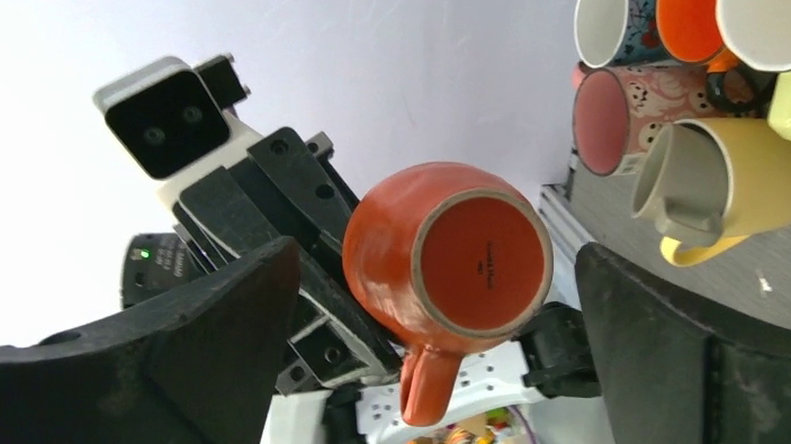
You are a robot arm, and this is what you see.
Which of these is closer to the viewer: the brown-orange cup located at (447, 245) or the pink mug located at (632, 99)?
brown-orange cup

Before the grasp: does the brown-orange cup located at (447, 245) fit within a 2 centimetres grip aperture? Answer yes or no.
no

What distance separates the pink mug located at (632, 99) from the yellow cup located at (788, 175) (centimeters)?
10.9

